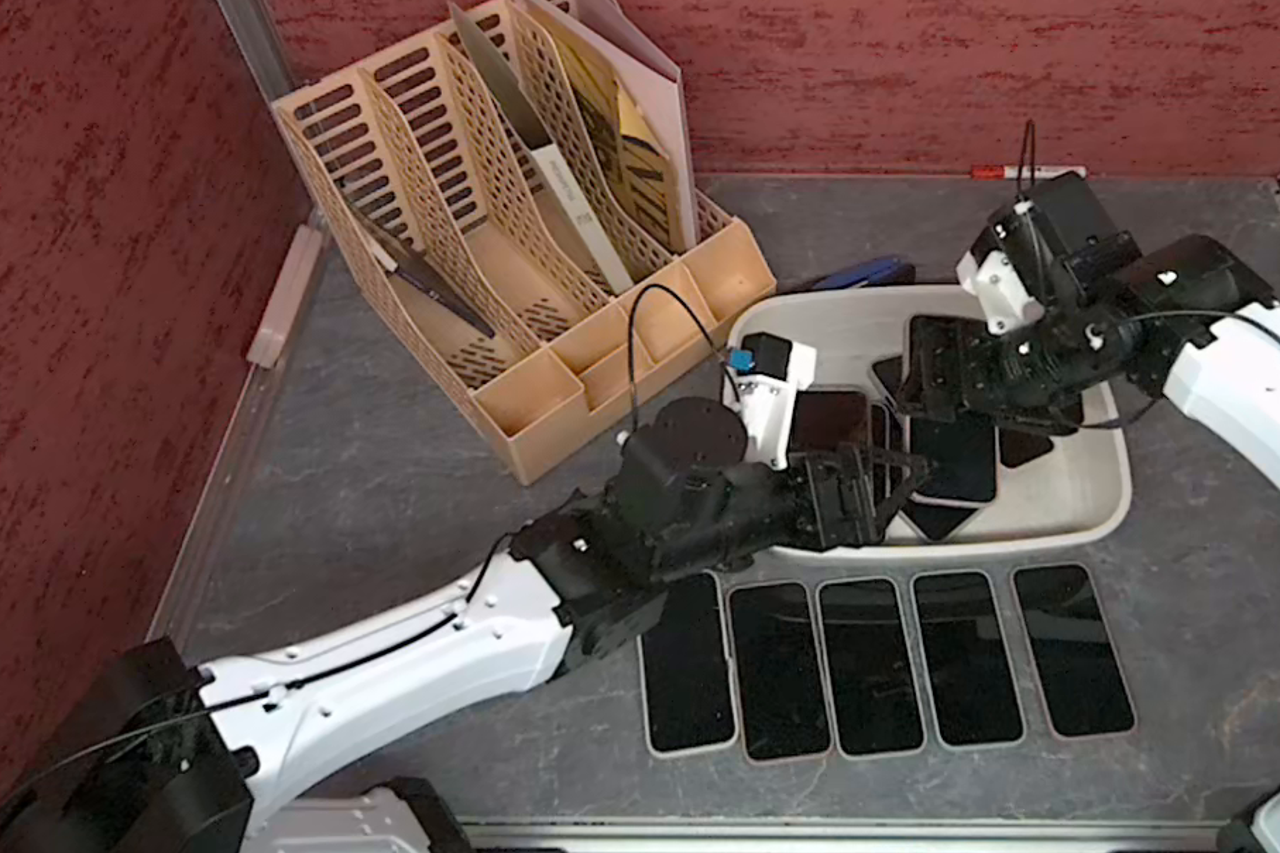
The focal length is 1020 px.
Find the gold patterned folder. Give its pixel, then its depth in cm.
(641, 130), 92.8 cm
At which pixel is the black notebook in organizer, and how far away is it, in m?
(414, 264), 1.125 m
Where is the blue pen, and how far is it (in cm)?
(886, 267), 112.6 cm
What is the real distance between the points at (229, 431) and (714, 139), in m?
0.619
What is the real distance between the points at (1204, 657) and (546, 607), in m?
0.612
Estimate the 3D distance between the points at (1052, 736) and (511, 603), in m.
0.504
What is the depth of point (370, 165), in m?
1.015
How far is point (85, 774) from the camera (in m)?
0.432
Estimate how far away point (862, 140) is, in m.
1.233
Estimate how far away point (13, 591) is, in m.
0.759
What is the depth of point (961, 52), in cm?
113.2
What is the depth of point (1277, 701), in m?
0.859
